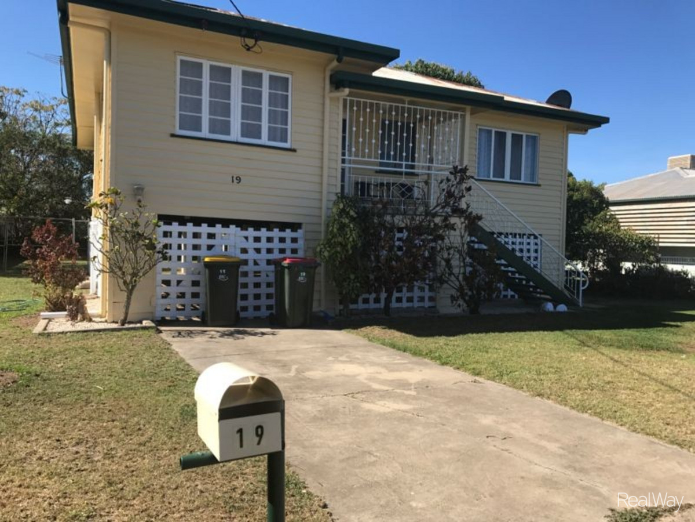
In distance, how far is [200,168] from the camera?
9625 millimetres

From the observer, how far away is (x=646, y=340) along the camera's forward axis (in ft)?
29.1

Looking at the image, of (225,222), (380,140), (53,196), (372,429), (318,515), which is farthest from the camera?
(53,196)

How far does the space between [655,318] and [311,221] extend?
774 cm

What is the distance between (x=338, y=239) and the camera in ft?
31.4

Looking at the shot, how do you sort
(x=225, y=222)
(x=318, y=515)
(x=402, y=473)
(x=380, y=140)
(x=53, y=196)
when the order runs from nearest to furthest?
(x=318, y=515) → (x=402, y=473) → (x=225, y=222) → (x=380, y=140) → (x=53, y=196)

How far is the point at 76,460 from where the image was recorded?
11.8ft

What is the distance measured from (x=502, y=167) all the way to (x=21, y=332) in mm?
11281

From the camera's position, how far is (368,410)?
16.2 ft

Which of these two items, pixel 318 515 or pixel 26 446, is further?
pixel 26 446

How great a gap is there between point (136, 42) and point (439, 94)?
582cm

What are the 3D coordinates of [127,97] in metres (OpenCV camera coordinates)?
(-3.67, -2.72, 9.05)

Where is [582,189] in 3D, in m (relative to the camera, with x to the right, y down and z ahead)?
(10.55, -3.21, 24.34)

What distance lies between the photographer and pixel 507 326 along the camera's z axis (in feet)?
32.5

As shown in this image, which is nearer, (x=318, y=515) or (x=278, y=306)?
(x=318, y=515)

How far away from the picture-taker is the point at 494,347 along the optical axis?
26.0 feet

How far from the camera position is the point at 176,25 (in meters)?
8.92

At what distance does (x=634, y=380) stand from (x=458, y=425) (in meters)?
2.83

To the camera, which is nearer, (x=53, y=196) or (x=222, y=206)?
(x=222, y=206)

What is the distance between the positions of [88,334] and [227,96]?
4.79 metres

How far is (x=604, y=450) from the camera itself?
414 centimetres

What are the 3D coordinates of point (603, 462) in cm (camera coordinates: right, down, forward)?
(185, 146, 393)

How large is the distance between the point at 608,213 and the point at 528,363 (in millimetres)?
14373
